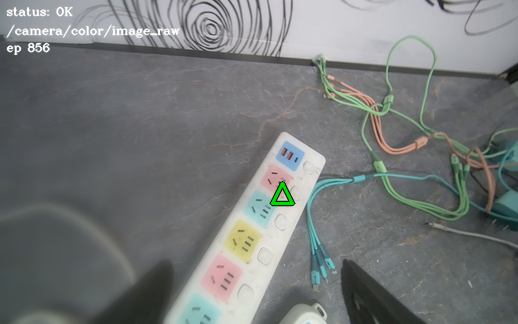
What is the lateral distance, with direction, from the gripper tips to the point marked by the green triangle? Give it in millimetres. 37 mm to the right
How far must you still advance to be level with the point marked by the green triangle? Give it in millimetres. About 142 mm
